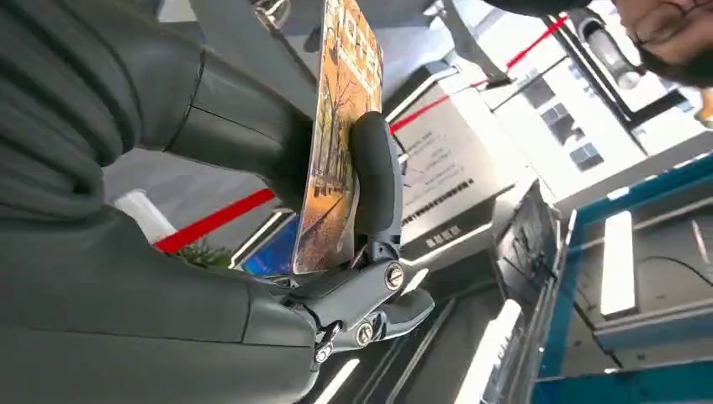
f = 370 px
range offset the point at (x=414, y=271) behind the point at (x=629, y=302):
3.06m.
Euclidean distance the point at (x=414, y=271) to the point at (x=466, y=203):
1.31m.
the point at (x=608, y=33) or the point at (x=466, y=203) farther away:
The point at (x=466, y=203).
